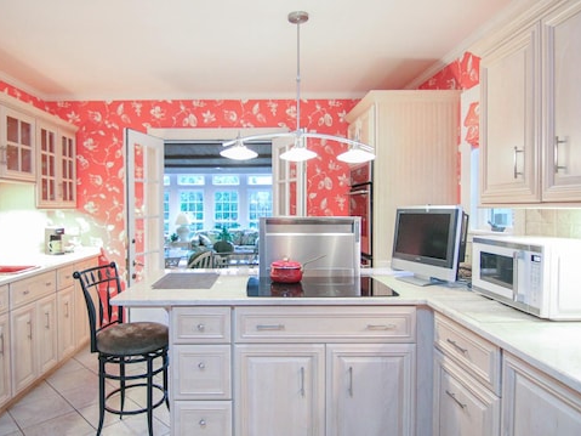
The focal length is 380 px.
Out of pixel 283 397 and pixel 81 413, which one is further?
pixel 81 413

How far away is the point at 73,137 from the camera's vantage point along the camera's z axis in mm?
3637

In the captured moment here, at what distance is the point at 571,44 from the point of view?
1459 mm

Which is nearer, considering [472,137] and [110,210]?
[472,137]

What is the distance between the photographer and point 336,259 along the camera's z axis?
2412mm

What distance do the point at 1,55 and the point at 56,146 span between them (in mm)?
869

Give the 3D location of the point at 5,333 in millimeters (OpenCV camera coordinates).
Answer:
(-1820, 737, 2289)

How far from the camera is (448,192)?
2996 millimetres

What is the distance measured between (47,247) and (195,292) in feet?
7.70

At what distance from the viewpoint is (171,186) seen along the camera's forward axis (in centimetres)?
966

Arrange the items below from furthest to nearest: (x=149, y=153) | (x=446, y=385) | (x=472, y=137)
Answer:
(x=149, y=153) → (x=472, y=137) → (x=446, y=385)

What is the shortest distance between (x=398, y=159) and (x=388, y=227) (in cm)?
52

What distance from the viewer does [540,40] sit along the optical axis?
160 cm

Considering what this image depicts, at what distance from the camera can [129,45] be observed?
257cm

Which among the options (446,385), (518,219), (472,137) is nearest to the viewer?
(446,385)

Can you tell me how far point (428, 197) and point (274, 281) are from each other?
4.86ft

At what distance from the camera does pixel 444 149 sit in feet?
9.78

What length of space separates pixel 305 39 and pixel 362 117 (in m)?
0.93

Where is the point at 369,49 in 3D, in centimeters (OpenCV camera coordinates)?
(56, -121, 279)

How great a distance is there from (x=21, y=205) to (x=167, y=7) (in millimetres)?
2167

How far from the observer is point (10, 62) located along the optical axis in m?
2.79

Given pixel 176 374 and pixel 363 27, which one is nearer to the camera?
pixel 176 374

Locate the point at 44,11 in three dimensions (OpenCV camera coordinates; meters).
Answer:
(-1.41, -1.18, 2.07)
